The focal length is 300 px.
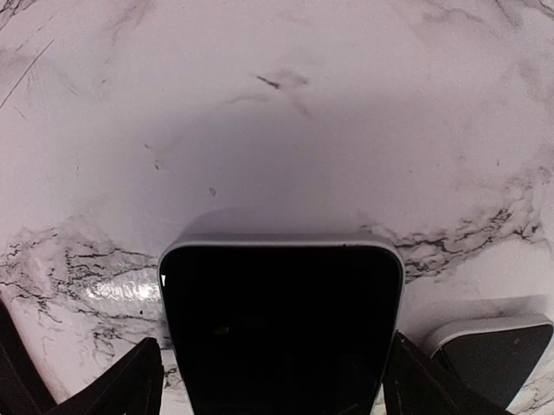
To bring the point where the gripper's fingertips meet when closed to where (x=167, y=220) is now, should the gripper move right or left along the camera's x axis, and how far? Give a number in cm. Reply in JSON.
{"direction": "left", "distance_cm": 3.2}

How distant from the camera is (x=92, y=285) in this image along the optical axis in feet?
0.31

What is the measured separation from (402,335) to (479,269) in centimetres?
3.7

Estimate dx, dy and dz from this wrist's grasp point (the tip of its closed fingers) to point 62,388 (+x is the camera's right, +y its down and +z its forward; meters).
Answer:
(-0.113, 0.047, 0.019)

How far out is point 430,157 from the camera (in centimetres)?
7.9

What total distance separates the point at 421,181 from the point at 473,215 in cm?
2.4

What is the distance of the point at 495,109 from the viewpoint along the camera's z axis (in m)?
0.07

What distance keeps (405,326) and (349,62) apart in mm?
88

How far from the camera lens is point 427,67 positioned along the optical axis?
0.07 m

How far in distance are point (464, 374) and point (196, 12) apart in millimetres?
158

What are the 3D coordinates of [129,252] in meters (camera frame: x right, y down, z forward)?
(-0.046, 0.015, 0.090)

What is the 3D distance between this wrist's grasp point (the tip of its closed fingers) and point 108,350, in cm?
6.9

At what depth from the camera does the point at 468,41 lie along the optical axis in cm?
6.9

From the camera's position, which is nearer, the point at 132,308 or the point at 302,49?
the point at 302,49

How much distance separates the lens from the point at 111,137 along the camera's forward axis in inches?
3.20

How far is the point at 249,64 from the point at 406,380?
10.3 cm

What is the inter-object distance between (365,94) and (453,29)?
1.53 inches

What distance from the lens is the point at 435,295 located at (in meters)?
0.09

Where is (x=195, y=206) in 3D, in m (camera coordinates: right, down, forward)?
(-0.022, 0.000, 0.085)

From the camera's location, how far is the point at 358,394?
0.291 ft

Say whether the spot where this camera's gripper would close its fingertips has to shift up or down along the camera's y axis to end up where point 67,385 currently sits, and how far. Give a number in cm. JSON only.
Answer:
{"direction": "down", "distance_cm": 4.2}

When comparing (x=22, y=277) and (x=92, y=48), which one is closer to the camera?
(x=92, y=48)

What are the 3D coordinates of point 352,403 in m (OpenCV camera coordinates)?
(0.031, 0.073, 0.090)

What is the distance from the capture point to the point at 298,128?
0.08m
